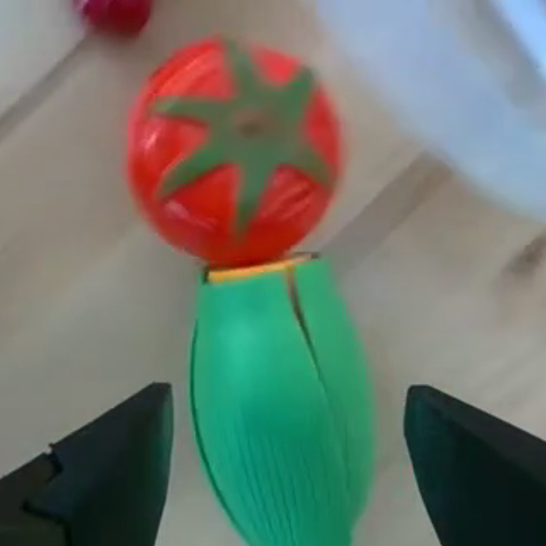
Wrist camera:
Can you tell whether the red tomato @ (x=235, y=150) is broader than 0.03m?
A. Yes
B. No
A.

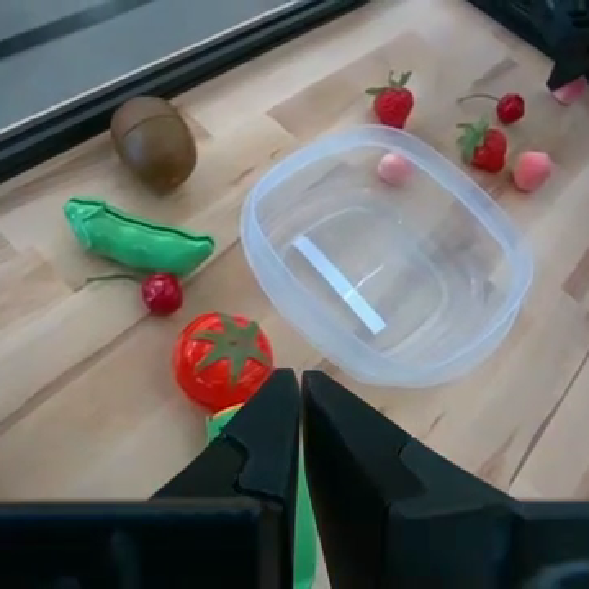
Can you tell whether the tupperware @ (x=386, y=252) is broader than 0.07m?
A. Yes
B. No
A.

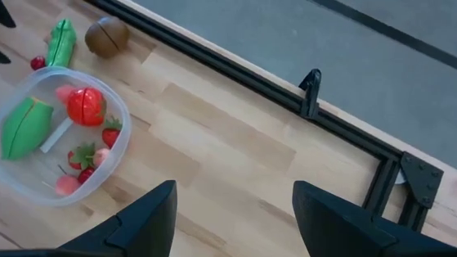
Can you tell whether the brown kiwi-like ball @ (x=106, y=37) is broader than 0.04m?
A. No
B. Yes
B.

